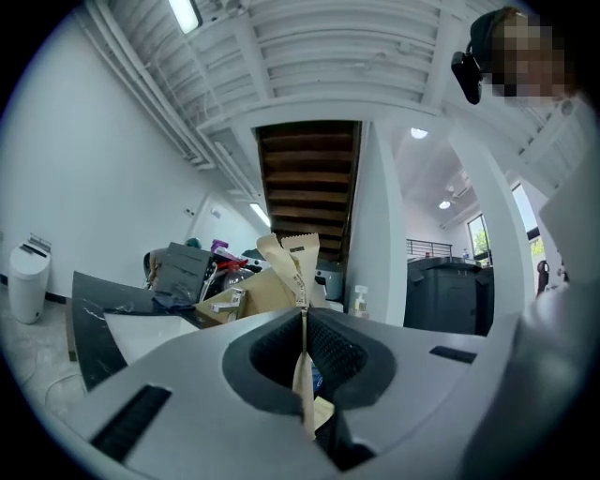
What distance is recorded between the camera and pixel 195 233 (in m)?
2.215

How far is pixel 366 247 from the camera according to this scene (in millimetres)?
1238

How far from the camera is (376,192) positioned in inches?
41.13

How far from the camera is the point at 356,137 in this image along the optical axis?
131.9 centimetres

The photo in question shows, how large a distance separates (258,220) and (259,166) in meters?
2.253

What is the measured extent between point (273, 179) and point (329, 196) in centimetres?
83.1

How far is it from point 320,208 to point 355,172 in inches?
29.50

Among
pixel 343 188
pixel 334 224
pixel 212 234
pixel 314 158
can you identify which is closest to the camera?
pixel 314 158

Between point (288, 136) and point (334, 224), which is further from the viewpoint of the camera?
point (334, 224)

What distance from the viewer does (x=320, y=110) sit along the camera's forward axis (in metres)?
1.116

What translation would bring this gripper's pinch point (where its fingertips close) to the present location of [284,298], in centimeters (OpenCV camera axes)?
(-6.6, 15.3, 34.2)

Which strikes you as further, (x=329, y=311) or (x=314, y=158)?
(x=314, y=158)

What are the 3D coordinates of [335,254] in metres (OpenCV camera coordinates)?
(0.614, 0.312, 2.537)

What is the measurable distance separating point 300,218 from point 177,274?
181.1 centimetres

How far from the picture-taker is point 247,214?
3.640m

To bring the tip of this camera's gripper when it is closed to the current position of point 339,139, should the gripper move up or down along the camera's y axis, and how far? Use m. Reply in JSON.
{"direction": "up", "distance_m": 1.204}

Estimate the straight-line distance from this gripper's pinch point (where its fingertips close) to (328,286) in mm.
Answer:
1372

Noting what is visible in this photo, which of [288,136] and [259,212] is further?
[259,212]

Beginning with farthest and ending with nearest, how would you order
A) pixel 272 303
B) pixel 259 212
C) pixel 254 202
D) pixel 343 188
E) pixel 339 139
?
pixel 259 212 > pixel 254 202 > pixel 343 188 > pixel 339 139 > pixel 272 303

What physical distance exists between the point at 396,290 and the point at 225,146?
2630 millimetres

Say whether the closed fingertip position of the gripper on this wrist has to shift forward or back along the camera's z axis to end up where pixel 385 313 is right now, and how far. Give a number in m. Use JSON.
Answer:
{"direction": "forward", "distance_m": 0.468}

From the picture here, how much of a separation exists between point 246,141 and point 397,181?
184.0 cm

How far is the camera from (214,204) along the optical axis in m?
2.560

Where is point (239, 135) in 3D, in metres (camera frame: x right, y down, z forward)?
(-0.807, -1.329, 1.511)

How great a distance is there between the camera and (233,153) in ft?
6.329

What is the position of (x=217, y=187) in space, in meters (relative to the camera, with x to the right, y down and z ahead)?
(-1.729, -1.035, 2.543)

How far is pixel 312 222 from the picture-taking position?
2.305 m
